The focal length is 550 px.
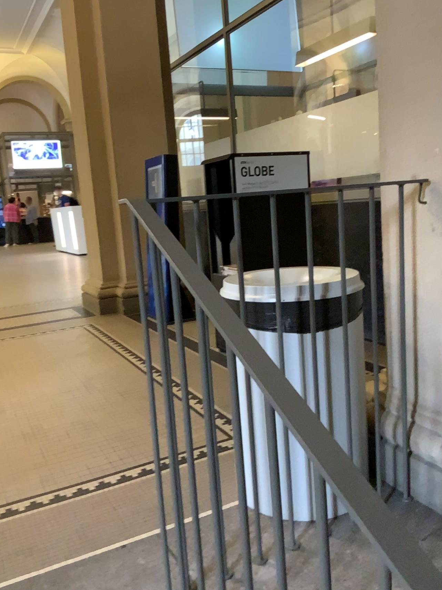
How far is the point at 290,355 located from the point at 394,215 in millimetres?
581

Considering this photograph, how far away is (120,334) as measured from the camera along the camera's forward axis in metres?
4.52

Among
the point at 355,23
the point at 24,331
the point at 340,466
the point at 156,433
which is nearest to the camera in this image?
the point at 340,466

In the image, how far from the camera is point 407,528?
1.61 m

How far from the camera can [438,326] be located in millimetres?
1687

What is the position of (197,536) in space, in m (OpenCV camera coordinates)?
(-0.06, 0.57, 1.33)

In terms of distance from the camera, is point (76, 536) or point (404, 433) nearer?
point (76, 536)

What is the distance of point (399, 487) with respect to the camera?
1819mm

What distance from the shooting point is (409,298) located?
5.85ft

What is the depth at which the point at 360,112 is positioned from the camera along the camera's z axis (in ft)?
12.0

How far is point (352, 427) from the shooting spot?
1.71m

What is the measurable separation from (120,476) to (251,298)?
90cm

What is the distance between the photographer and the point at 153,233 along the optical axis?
107 centimetres

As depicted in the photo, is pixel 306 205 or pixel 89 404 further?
pixel 89 404

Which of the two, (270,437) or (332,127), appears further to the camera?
(332,127)

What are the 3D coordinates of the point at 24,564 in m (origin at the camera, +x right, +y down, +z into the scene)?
(-0.56, 0.77, 1.60)

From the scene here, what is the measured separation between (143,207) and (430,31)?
1.02 m

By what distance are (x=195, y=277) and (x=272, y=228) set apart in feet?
6.86

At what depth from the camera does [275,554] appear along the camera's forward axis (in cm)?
109

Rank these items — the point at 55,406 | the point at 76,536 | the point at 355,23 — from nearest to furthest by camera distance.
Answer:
the point at 76,536 < the point at 55,406 < the point at 355,23

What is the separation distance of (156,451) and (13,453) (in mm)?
1360

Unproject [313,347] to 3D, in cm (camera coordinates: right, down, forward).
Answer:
(27, 15, 163)

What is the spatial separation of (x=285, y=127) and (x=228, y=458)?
10.0 ft
